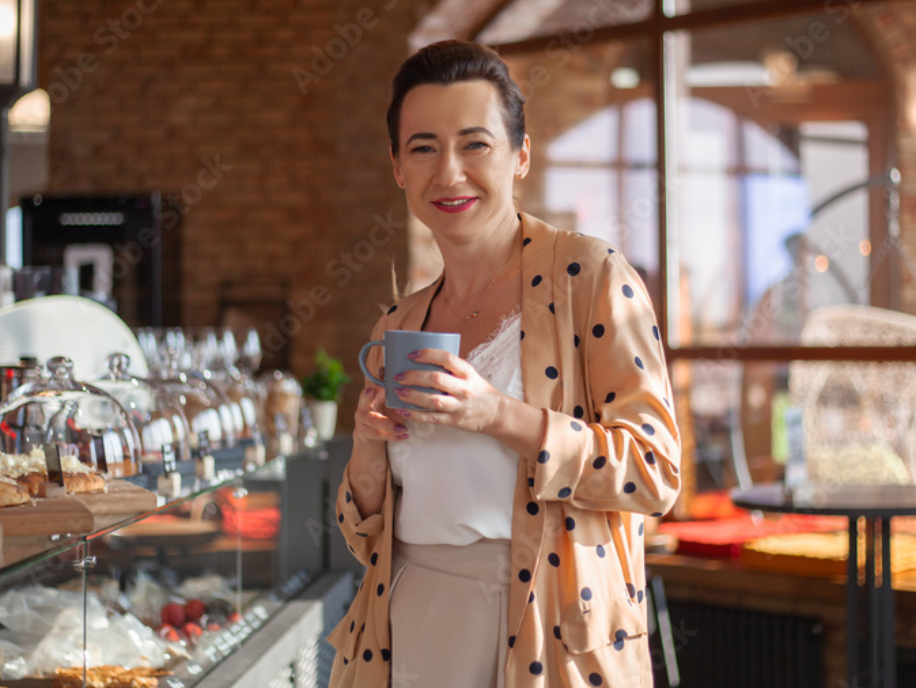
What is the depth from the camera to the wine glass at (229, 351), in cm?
379.7
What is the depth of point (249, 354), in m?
4.102
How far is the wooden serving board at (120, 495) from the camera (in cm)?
209.0
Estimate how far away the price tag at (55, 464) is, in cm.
211.1
